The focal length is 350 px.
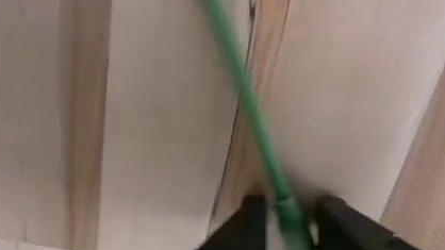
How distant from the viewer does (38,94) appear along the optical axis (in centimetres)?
9.5

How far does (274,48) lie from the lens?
82 millimetres

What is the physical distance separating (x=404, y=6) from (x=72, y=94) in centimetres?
8.5

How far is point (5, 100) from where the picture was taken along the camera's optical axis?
9.7cm

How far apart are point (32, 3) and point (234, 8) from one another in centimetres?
4.8

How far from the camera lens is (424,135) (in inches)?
3.41

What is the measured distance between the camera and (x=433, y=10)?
7.7 cm

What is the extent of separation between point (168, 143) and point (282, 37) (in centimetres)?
4.1

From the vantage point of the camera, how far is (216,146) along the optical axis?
0.092 m

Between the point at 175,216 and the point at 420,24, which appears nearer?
the point at 420,24

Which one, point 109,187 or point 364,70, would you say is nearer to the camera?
point 364,70

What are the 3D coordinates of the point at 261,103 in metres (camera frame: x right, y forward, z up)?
(0.010, 0.086, 0.005)

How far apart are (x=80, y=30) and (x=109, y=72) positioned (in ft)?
0.038

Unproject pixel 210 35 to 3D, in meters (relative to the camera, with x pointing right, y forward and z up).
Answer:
(-0.003, 0.085, 0.021)

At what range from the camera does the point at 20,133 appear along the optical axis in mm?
100

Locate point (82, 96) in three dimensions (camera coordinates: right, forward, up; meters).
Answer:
(-0.036, 0.094, 0.007)

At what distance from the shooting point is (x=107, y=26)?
8.8cm

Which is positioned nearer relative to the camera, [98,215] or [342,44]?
[342,44]

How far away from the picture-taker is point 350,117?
0.087 m

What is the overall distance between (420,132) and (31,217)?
4.55 inches

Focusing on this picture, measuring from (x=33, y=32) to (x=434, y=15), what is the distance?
0.096 metres
